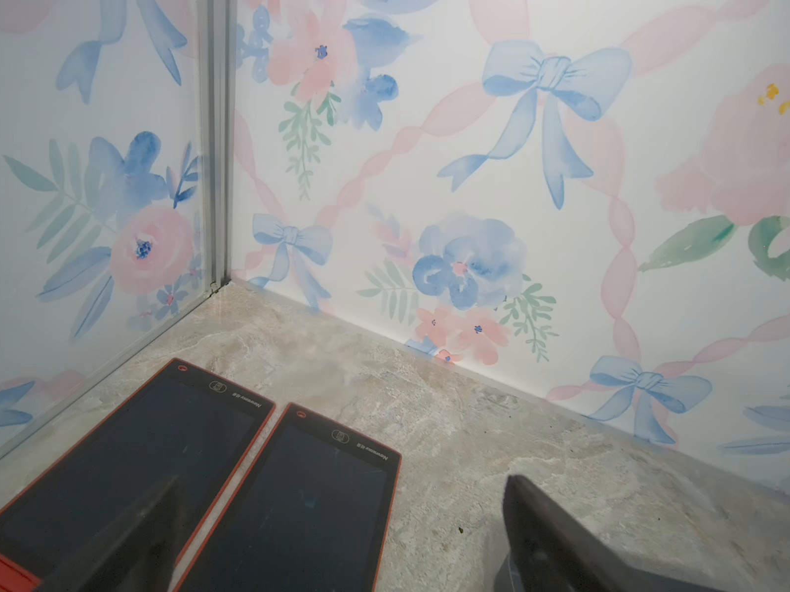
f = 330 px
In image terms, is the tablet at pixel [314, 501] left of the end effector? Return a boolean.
True
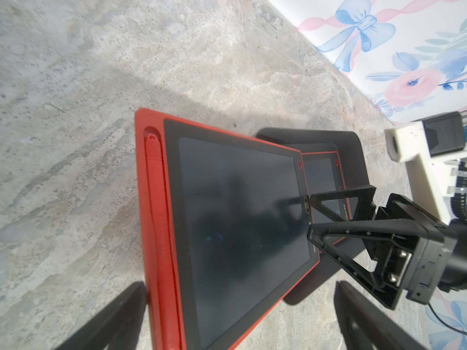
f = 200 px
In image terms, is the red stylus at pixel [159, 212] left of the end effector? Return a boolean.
True
